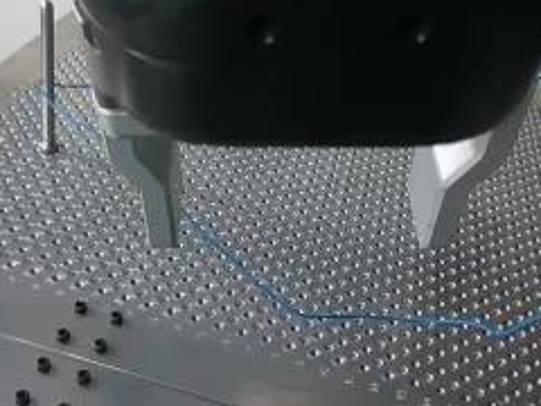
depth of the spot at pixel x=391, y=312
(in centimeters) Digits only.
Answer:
60.0
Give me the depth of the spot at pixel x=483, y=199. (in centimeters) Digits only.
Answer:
77.2
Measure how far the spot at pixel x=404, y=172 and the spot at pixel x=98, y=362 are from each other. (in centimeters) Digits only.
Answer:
42.9
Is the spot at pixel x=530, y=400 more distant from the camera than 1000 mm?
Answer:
No
